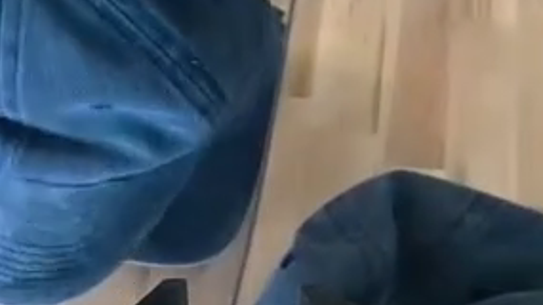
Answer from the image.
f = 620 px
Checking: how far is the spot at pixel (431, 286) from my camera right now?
about 0.330 meters
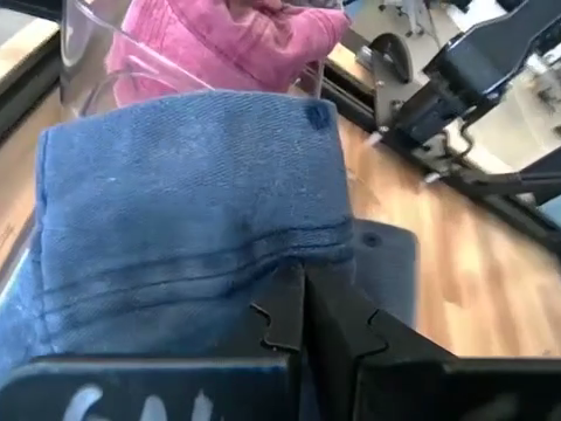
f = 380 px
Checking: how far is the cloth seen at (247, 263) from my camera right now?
about 0.109 meters
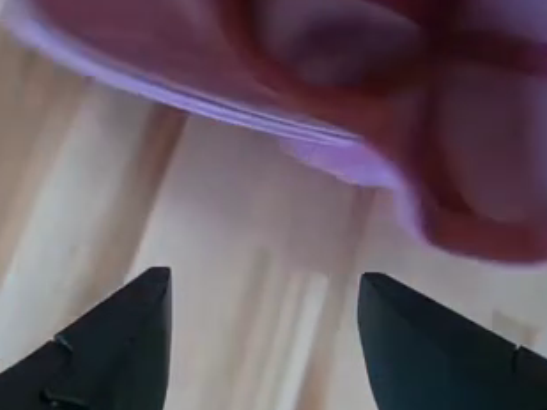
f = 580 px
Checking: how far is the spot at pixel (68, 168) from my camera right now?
about 0.229 meters
